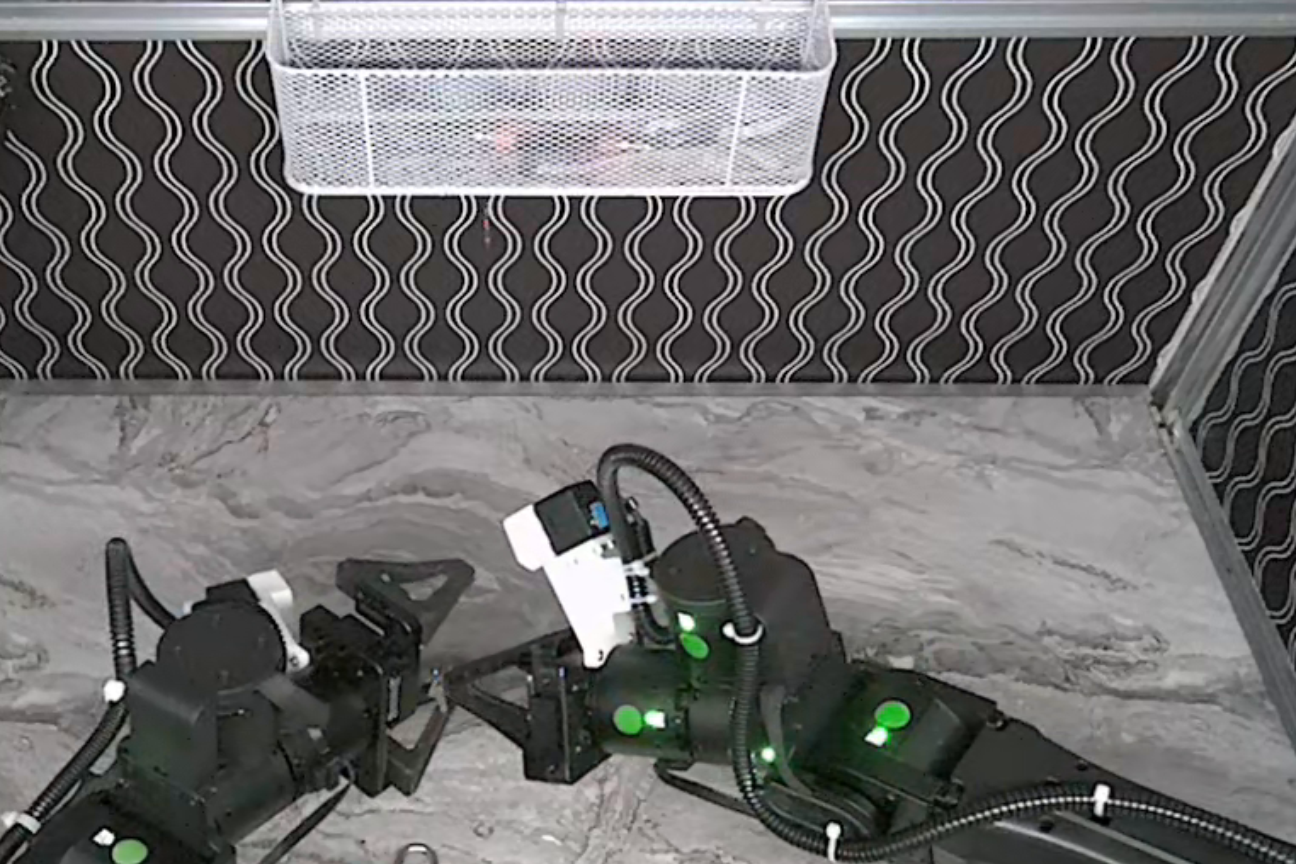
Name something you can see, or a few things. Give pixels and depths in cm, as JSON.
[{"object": "white wire basket", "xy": [703, 99], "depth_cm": 95.8}]
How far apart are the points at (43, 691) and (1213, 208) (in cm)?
107.1
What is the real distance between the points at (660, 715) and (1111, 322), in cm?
81.5
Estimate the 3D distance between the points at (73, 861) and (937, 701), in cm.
39.4
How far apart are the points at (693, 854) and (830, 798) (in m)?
0.399
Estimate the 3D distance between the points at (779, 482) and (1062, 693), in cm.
29.7
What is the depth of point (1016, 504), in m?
1.146
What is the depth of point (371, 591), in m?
0.674
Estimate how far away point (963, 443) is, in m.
1.185
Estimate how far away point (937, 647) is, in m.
1.045
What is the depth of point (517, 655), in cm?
66.4
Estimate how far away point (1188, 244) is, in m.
1.130
